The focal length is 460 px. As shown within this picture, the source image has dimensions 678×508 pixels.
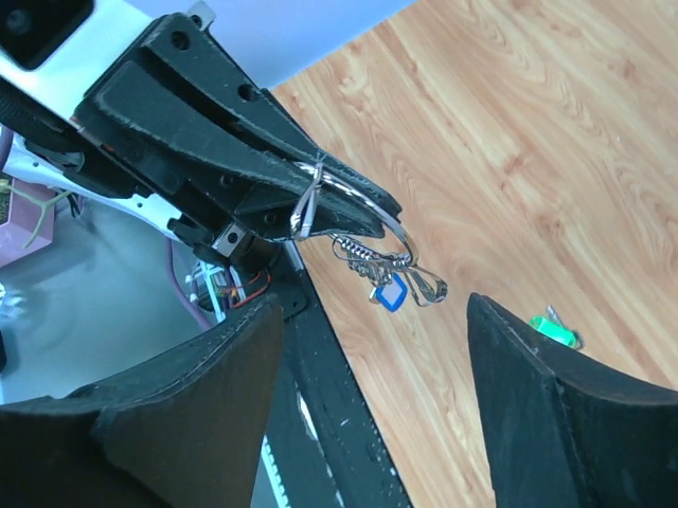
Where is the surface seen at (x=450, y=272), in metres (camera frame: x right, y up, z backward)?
(0.128, -0.021, -0.511)

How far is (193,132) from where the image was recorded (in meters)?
0.19

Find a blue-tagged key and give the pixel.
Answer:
[389,296]

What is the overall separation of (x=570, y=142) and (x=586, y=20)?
18.7cm

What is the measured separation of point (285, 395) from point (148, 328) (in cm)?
22.5

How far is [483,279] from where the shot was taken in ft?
1.62

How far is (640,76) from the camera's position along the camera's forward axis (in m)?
0.51

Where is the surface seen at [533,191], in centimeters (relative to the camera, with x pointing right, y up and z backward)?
(22.6, 7.3, -51.0)

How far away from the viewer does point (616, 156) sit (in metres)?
0.49

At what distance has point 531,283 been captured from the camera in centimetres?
47.6

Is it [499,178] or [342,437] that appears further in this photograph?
[499,178]

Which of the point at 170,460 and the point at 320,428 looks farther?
the point at 320,428

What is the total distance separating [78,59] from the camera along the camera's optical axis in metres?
0.19

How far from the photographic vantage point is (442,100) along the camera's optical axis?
59.5 centimetres

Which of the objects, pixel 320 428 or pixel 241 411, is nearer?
pixel 241 411

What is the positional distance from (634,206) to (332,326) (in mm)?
361

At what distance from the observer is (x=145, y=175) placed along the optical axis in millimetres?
203

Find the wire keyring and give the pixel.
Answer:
(384, 220)

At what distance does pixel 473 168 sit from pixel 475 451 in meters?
0.32
